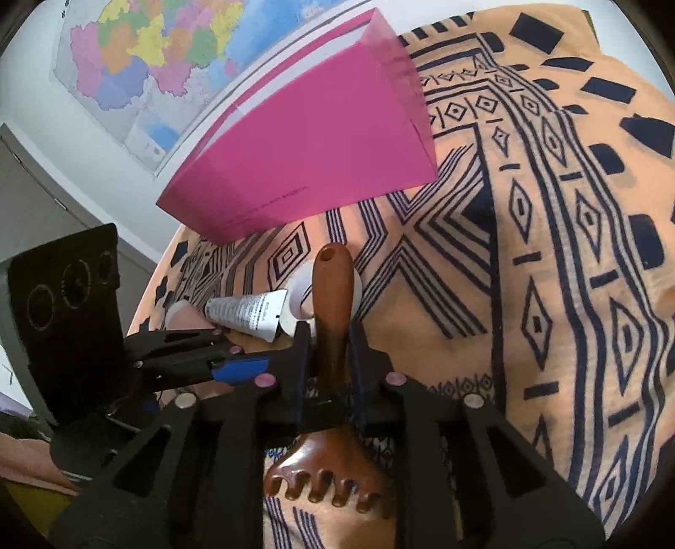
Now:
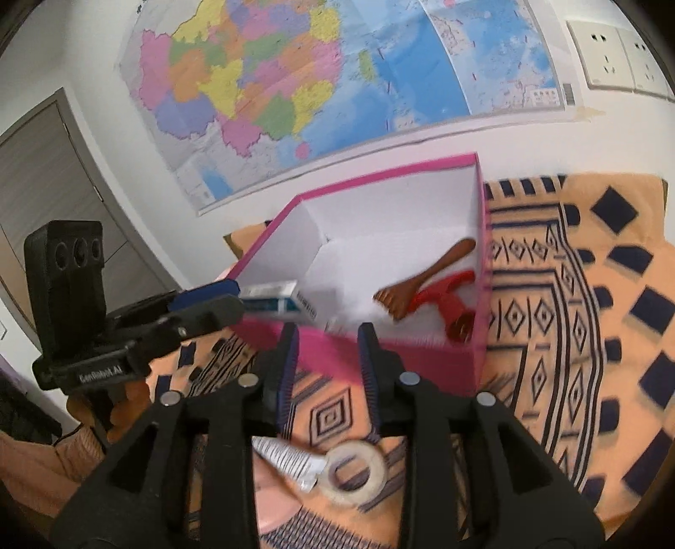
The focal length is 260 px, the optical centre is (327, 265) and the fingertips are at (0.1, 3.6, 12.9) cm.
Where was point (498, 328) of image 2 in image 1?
[441, 121]
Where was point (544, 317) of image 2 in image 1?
[487, 104]
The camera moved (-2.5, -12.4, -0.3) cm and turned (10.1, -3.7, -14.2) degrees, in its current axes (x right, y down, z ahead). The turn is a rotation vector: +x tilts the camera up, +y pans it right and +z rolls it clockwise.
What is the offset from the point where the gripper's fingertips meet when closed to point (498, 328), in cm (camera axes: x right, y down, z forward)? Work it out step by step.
Same point in image 1: (441, 121)
Lens distortion: too large to triangulate
Depth by eye: about 20.4 cm
Right of the camera: about 16.4 cm
Down from the camera: about 6.0 cm
Offset = (right, down, depth) - fingertips = (16.4, 6.0, 20.4) - (0.1, 3.6, 12.9) = (16.3, 2.4, 7.5) cm
Between the fingers? no
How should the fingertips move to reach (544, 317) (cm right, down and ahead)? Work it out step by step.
Same point in image 1: (487, 104)
Lens distortion: too large to triangulate
Depth by eye: about 18.0 cm
Right of the camera: about 20.8 cm
Down from the camera: about 5.0 cm
Offset = (right, down, depth) - fingertips = (20.8, 5.0, 18.0) - (0.1, 3.6, 12.9) = (20.7, 1.4, 5.1) cm
Between the fingers? no
